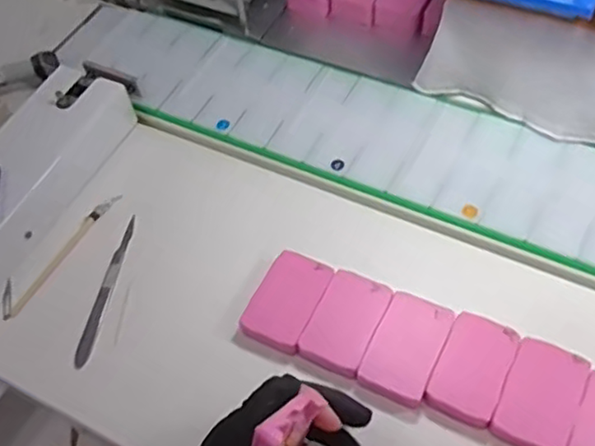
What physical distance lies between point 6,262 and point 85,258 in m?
0.060

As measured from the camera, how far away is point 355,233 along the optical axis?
1.693 ft

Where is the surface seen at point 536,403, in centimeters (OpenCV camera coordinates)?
(15.4, 11.6, 40.2)

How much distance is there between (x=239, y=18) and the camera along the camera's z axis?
0.637 metres

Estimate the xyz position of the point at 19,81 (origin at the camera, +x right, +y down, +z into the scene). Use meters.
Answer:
(-0.268, -0.135, 0.620)

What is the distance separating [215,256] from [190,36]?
26.0 centimetres

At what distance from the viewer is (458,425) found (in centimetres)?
41.0

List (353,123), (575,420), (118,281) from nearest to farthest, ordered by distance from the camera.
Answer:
(575,420)
(118,281)
(353,123)

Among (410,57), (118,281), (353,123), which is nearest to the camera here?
(118,281)

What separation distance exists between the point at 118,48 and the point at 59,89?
0.359 ft

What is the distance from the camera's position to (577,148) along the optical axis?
0.530 metres

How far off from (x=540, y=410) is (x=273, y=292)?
0.196m

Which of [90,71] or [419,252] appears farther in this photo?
[90,71]

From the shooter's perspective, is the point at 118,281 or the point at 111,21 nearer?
the point at 118,281

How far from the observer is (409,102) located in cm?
57.7

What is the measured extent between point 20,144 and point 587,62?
17.89 inches

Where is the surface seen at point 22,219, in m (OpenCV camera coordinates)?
(-0.217, -0.003, 0.501)

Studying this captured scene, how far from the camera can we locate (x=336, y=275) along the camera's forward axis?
1.526 feet

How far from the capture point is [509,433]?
39.6cm

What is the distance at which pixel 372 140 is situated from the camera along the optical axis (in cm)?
54.8

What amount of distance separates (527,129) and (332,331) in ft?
0.829

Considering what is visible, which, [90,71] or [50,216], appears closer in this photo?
[50,216]

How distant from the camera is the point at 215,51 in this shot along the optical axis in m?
0.634
